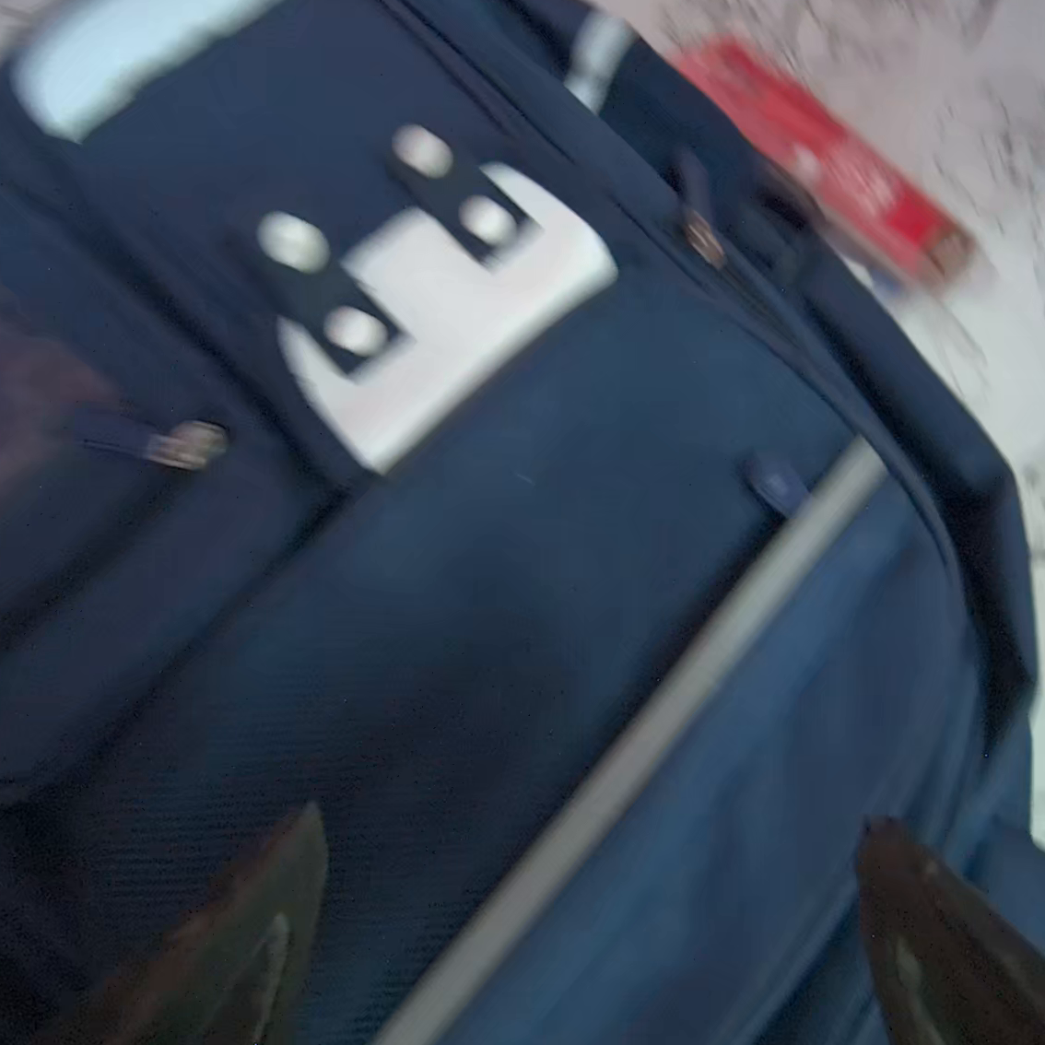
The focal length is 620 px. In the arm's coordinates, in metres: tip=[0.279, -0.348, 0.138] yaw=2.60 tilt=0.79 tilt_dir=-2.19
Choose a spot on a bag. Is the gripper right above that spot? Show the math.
Bag: at (537, 363)
Spot straight below the gripper: (560, 805)
Error right in the picture ≈ -0.006 m
Error up in the picture ≈ 0.117 m
Picture right, in the arm's axes = (cos(yaw), sin(yaw)) = (cos(2.60), sin(2.60)) = (-0.857, 0.516)
Picture up, in the arm's axes = (-sin(yaw), cos(yaw)) = (-0.516, -0.857)
Move = error right × picture right + error up × picture up = -0.006 × (-0.857, 0.516) + 0.117 × (-0.516, -0.857) = (-0.055, -0.103) m
New position = tip + move = (0.279, -0.348) + (-0.055, -0.103) = (0.224, -0.451) m
Length of the move = √((-0.055)² + (-0.103)²) = 0.117 m
Lined up (within 0.02 m)? 0.117 ≥ 0.02, so no
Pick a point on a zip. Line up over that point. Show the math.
Zip: at (181, 448)
Spot straight below the gripper: (560, 805)
Error right in the picture ≈ -0.111 m
Error up in the picture ≈ 0.091 m
Picture right, in the arm's axes = (cos(yaw), sin(yaw)) = (cos(2.60), sin(2.60)) = (-0.857, 0.516)
Picture up, in the arm's axes = (-sin(yaw), cos(yaw)) = (-0.516, -0.857)
Move = error right × picture right + error up × picture up = -0.111 × (-0.857, 0.516) + 0.091 × (-0.516, -0.857) = (0.048, -0.135) m
New position = tip + move = (0.279, -0.348) + (0.048, -0.135) = (0.327, -0.483) m
Length of the move = √(0.048² + (-0.135)²) = 0.143 m
Lined up before moving (within 0.02 m)? 0.143 ≥ 0.02, so no
